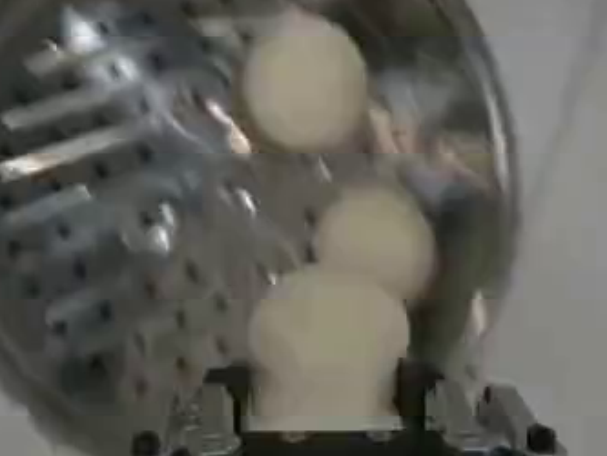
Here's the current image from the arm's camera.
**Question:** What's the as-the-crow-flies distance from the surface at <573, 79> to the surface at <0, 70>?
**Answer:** ~23.0 inches

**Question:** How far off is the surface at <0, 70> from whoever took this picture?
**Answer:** ~11.4 inches

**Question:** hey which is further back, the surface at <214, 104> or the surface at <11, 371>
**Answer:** the surface at <214, 104>

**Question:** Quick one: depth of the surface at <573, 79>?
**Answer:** ~25.9 inches

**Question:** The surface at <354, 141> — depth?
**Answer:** ~14.8 inches

